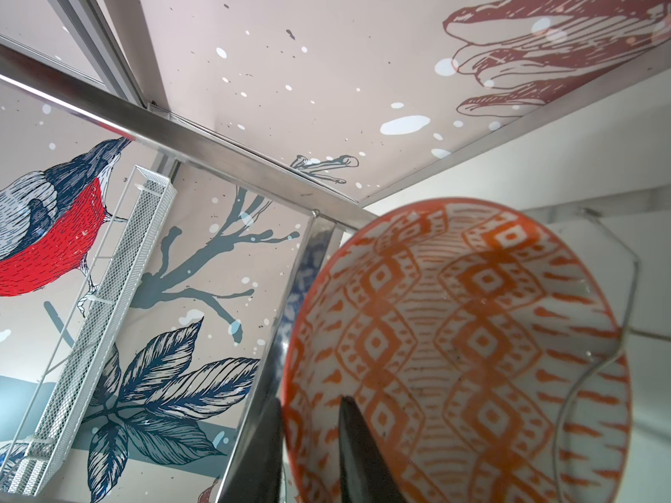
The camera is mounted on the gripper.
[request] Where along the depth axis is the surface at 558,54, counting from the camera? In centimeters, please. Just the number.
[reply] 22
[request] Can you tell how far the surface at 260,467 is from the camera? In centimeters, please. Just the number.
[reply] 6
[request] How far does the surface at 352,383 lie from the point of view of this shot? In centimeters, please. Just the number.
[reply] 13
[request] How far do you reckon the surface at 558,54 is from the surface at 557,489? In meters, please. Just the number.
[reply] 0.26
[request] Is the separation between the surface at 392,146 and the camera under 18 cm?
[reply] No
